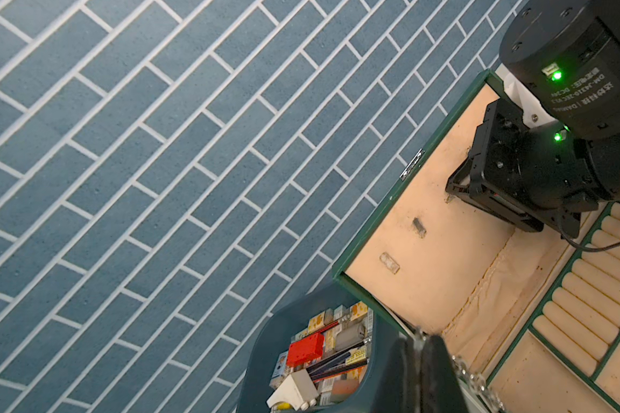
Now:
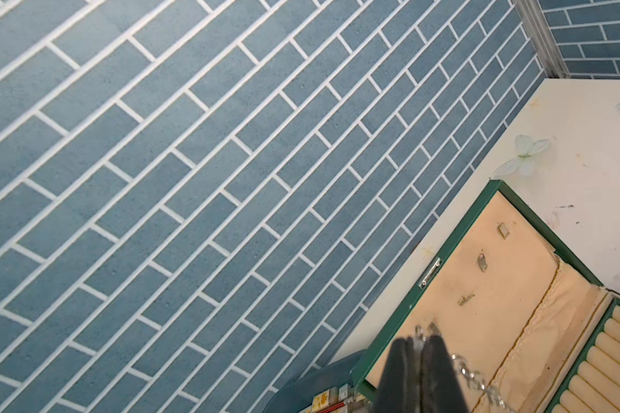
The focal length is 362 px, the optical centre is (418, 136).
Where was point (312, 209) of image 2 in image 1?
[301, 135]
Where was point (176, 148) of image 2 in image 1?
[151, 62]
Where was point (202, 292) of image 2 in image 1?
[191, 215]
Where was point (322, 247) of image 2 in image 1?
[313, 175]
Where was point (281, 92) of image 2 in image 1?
[261, 5]
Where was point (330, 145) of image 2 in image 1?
[317, 66]
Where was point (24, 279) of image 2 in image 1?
[3, 194]
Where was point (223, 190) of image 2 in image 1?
[205, 110]
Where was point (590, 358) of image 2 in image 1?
[584, 256]
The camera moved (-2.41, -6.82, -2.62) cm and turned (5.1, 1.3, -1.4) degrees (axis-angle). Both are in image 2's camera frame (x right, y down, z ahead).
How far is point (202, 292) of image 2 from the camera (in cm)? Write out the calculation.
Same point in image 1: (191, 215)
Lens distortion: small, but non-square pixels can throw off triangulation
Depth by eye: about 51.3 cm
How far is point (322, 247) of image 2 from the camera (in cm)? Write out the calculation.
Same point in image 1: (313, 175)
Lens distortion: small, but non-square pixels can throw off triangulation
Depth by eye: about 60.9 cm
